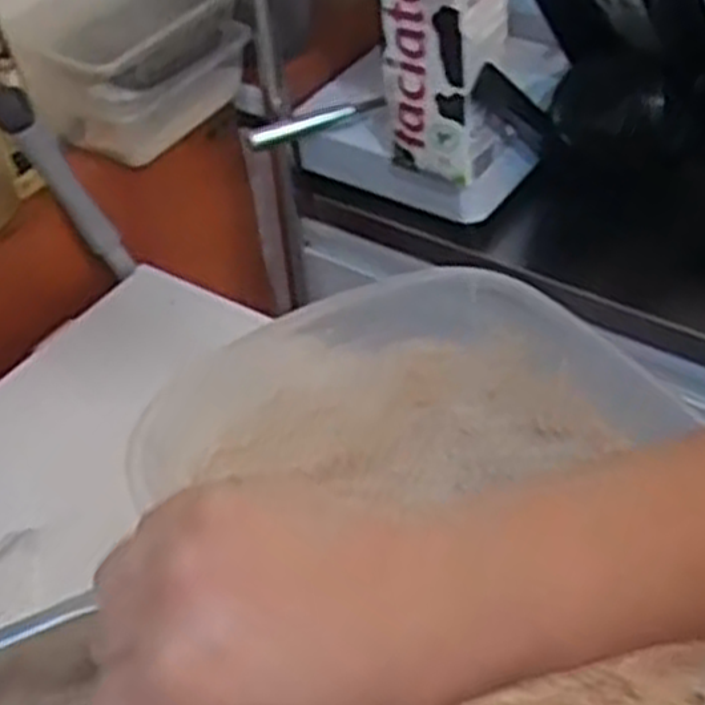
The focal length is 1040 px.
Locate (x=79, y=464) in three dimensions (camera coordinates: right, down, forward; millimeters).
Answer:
(-188, 78, 729)

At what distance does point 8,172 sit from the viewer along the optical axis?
0.820 metres

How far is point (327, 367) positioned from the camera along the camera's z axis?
64.5 cm

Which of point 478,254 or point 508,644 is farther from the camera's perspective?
point 478,254

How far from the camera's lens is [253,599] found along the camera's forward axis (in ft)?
0.885

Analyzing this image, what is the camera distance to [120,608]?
0.288 meters

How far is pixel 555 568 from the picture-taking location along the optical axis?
284mm

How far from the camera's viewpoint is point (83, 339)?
819 mm

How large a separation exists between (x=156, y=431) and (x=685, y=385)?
478mm

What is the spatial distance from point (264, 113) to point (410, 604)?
2.430 ft

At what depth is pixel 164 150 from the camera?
908 mm

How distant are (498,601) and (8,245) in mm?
652

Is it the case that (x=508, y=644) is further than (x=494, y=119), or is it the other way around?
(x=494, y=119)

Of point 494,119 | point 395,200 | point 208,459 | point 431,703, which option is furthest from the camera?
point 395,200

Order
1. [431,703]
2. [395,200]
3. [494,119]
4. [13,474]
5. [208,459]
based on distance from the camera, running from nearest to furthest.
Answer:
[431,703] < [208,459] < [13,474] < [494,119] < [395,200]

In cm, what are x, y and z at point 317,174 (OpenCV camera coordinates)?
(-3.3, -16.6, 98.3)

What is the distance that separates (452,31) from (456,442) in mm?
309

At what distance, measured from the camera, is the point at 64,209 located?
0.853 metres

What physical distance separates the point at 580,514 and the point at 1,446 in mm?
560

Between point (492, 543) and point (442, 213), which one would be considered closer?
point (492, 543)

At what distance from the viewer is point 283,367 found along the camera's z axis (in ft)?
2.064

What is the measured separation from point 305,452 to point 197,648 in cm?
37.1

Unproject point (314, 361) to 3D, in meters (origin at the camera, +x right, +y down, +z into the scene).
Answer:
(-0.023, 0.005, 0.642)
